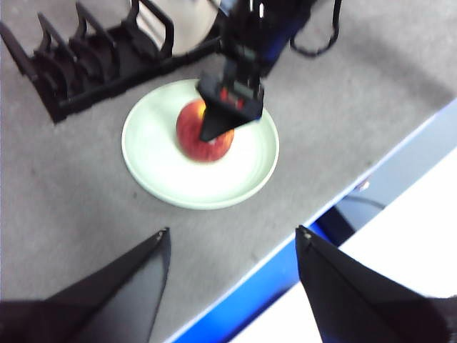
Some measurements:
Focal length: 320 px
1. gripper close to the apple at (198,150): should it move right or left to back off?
Right
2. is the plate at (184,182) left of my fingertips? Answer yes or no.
Yes
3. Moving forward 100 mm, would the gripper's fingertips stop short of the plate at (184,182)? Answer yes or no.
Yes
